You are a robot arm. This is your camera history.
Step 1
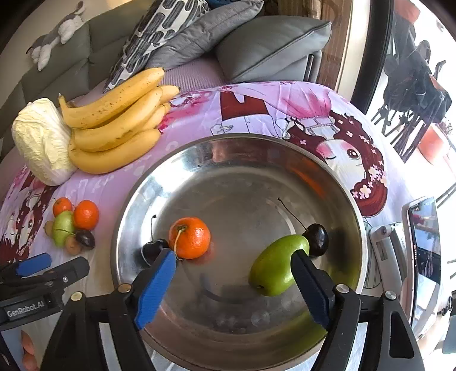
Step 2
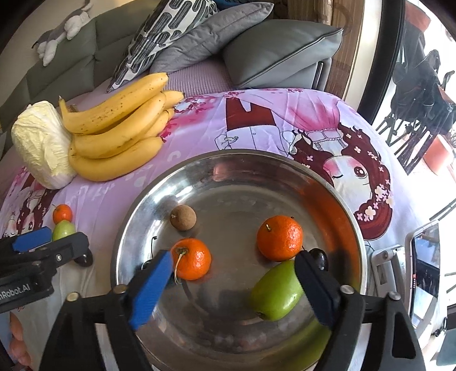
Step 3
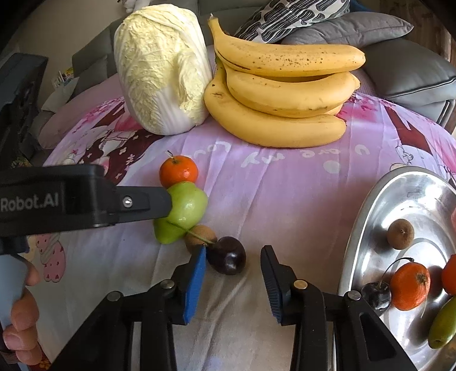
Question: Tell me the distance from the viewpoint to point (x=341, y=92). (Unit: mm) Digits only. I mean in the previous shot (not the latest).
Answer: 487

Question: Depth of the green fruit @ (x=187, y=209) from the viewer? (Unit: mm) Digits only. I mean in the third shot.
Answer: 132

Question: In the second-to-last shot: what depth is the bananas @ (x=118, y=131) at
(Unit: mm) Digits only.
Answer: 217

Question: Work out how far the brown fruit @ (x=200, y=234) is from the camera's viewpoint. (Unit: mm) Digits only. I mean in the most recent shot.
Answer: 130

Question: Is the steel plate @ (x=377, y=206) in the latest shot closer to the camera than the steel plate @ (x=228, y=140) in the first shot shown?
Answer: Yep.

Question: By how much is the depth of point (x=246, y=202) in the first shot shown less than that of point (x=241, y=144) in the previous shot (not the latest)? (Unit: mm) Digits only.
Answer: 63

